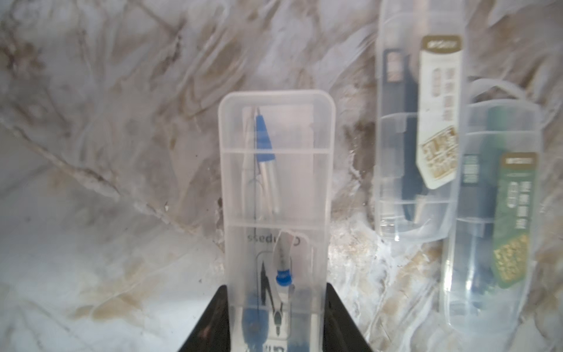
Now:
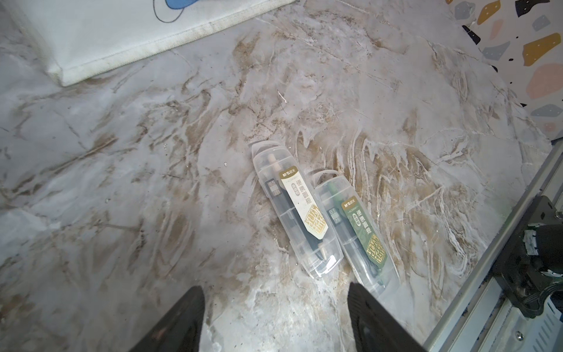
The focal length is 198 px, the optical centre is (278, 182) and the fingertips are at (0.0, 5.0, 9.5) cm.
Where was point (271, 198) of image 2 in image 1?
[381, 83]
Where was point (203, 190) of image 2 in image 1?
[280, 20]
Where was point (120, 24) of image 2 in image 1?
out of view
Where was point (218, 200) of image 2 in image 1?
[296, 46]
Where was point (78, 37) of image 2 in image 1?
out of view
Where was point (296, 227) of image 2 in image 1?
[397, 151]
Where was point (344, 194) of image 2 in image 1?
[517, 140]
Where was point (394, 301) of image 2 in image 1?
[475, 336]
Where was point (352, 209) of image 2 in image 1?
[516, 173]
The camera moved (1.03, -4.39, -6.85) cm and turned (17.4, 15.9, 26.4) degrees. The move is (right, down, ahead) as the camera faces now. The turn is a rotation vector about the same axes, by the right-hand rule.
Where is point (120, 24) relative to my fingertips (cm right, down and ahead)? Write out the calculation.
In image 1: out of view, so can't triangulate
Depth ≈ 18.2 cm
Right of the camera ≈ -14.5 cm
Down from the camera ≈ -13.7 cm
From the fingertips = (right, down, depth) − fingertips = (-14.5, -13.7, 18.2) − (0.0, 5.0, 9.5) = (-14.5, -18.7, 8.7) cm
Would closing now pinch that exact spot? no
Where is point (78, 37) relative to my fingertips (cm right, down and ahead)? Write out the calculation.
In image 1: out of view, so can't triangulate
Depth ≈ 17.0 cm
Right of the camera ≈ -17.1 cm
Down from the camera ≈ -11.7 cm
From the fingertips = (right, down, depth) − fingertips = (-17.1, -11.7, 17.0) − (0.0, 5.0, 9.5) = (-17.1, -16.7, 7.5) cm
Would closing now pinch that exact spot? no
